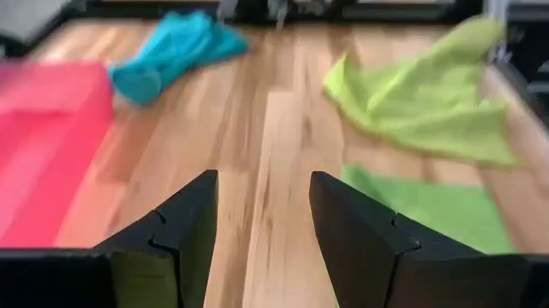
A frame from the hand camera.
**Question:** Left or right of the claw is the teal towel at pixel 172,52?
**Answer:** The answer is left.

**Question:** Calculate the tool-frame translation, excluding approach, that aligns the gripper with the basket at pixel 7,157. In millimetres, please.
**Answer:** It's 283 millimetres left and 102 millimetres down.

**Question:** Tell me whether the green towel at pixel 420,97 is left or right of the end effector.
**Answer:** Right for the green towel at pixel 420,97.

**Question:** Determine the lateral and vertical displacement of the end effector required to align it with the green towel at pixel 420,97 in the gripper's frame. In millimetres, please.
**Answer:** Move 220 millimetres right and 47 millimetres down.

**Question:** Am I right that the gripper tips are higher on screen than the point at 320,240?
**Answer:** Yes.

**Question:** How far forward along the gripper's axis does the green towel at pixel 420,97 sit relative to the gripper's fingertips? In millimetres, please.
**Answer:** Roughly 311 millimetres.

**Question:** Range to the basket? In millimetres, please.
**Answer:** I'd say 375 millimetres.

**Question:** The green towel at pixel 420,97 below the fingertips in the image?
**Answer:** No.

